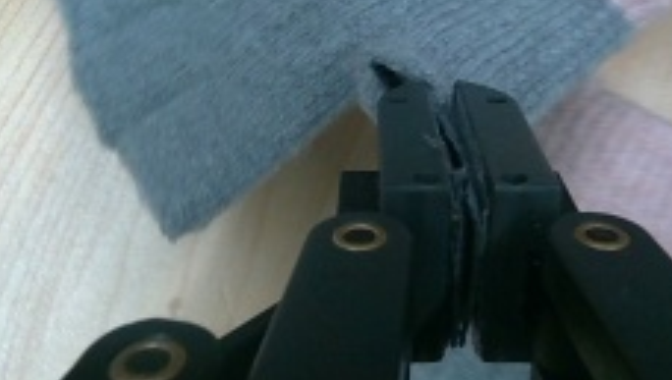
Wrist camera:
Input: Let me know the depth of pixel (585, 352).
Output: About 6.6 centimeters.
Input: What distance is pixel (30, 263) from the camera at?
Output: Approximately 17.0 centimeters.
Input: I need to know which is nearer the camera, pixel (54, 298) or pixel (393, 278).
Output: I'd say pixel (393, 278).
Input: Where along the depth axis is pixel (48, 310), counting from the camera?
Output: It's 16.7 centimeters away.
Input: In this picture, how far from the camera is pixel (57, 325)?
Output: 16.7 centimeters, roughly.
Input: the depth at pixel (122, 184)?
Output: Roughly 17.3 centimeters.
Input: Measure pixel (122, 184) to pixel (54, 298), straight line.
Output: Roughly 3.2 centimeters in a straight line.
